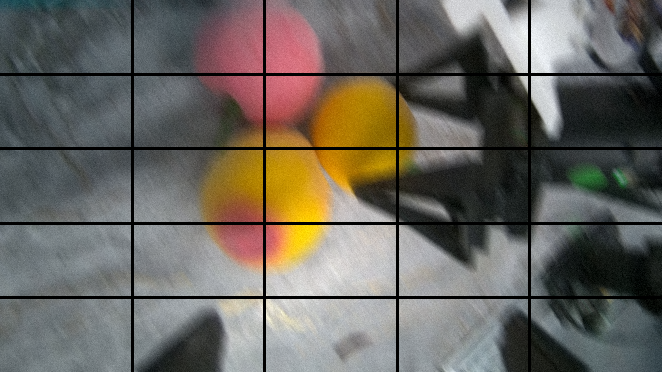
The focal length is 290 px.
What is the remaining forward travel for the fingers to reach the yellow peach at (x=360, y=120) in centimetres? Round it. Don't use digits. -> Twelve centimetres
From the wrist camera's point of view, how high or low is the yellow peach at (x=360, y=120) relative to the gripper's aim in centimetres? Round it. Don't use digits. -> Up by three centimetres
